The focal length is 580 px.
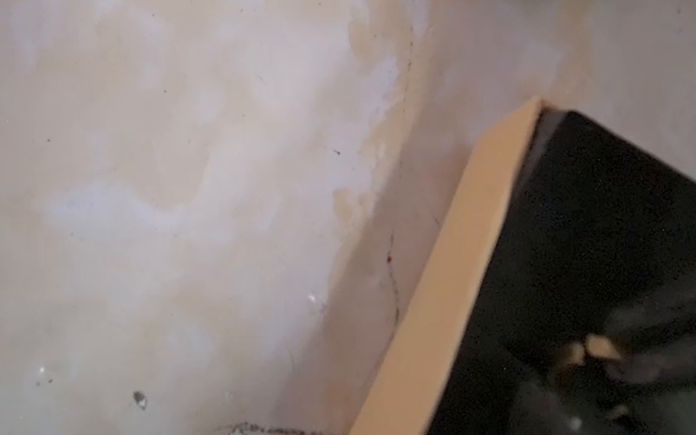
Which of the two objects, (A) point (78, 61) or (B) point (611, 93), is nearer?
(A) point (78, 61)

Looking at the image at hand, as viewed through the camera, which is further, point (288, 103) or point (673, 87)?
point (673, 87)

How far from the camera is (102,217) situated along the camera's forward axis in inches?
4.62

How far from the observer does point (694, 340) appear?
0.098m

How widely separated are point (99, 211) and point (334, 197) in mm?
51

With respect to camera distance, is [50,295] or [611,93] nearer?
[50,295]

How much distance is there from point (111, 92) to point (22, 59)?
0.072 feet

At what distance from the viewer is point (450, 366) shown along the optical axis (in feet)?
0.355

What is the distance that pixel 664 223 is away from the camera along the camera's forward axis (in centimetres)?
12.1

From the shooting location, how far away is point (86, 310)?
114mm

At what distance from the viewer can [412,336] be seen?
4.91 inches

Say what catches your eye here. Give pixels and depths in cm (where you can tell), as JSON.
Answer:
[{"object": "lift-off lid box", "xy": [422, 321], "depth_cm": 12.4}, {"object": "thin ring", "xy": [594, 347]}]

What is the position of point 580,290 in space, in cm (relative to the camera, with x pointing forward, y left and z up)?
(11.6, -3.8, -1.0)

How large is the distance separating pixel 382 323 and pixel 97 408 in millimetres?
59

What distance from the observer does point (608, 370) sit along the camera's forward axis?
0.109m

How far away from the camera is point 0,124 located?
11.4cm

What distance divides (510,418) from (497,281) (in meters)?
0.020

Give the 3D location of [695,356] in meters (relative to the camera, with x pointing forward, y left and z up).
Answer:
(0.097, -0.046, -0.016)
